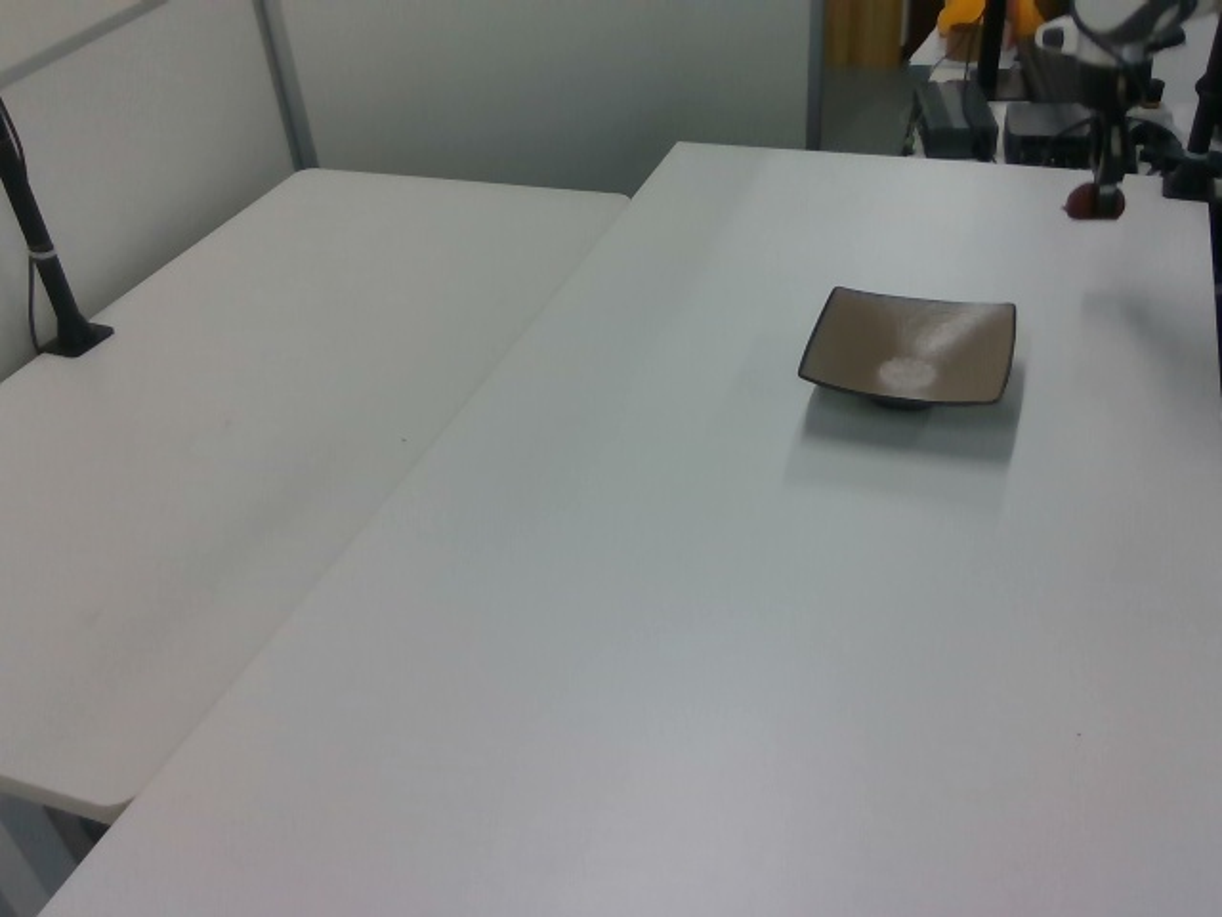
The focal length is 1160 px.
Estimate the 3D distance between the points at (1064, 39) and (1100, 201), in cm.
19.1
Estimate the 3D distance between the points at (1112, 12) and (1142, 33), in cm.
3.9
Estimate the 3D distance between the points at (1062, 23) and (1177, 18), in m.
0.173
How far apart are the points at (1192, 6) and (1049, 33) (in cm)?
19.9
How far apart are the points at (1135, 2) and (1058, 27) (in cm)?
20.5
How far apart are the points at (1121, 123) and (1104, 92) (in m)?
0.040
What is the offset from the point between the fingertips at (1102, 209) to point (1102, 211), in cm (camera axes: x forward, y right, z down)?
-1.7, -0.7, 0.6
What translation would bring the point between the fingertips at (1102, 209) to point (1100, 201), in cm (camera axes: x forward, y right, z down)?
-2.4, -1.3, -0.4
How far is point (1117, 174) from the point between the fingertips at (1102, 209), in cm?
7.8
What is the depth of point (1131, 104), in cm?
126.7
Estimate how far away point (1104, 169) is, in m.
1.293
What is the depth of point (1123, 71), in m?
1.252
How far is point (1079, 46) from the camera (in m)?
1.256
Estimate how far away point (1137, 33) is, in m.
1.104
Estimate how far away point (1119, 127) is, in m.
1.279
